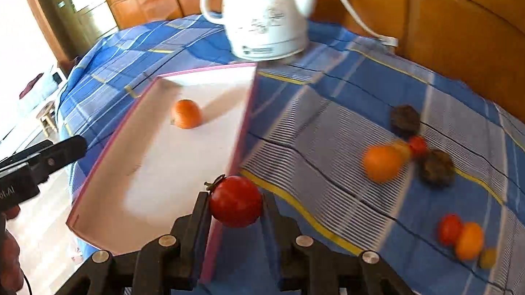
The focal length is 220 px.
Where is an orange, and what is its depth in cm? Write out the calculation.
Position in the image: (186, 113)
Edge pixels: (183, 99), (188, 128)
Size in pixels = √((188 - 183)² + (128 - 99)²) = 29 px
True size ≈ 3.8 cm
Depth = focal length × true size / size in pixels = 220 × 3.8 / 29 = 28.8 cm
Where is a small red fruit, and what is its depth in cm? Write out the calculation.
Position in the image: (234, 199)
Edge pixels: (230, 176), (240, 227)
Size in pixels = √((240 - 230)² + (227 - 176)²) = 52 px
True size ≈ 2.8 cm
Depth = focal length × true size / size in pixels = 220 × 2.8 / 52 = 11.8 cm
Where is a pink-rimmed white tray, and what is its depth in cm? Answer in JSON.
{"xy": [149, 173], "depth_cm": 26.3}
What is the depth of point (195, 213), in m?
0.098
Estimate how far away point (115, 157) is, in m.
0.289
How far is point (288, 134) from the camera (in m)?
0.240
